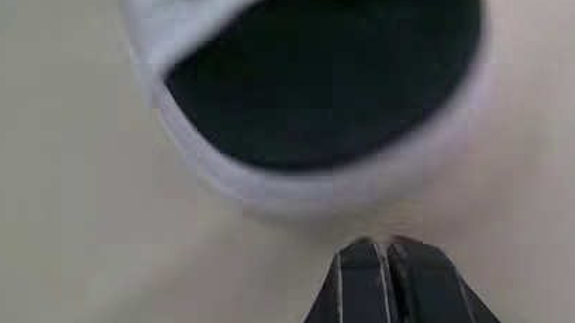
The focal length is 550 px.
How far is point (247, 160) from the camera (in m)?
0.109
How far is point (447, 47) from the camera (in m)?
0.122
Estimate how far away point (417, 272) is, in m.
0.077
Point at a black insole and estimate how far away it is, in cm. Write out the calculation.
Pixel: (324, 72)
Edges: (192, 122), (482, 13)
Size in the image = √((482 − 192)² + (122 − 13)²) = 310 px
True size ≈ 6.9 cm
Depth = focal length × true size ÷ size in the image = 550 × 6.9 ÷ 310 = 12.2 cm
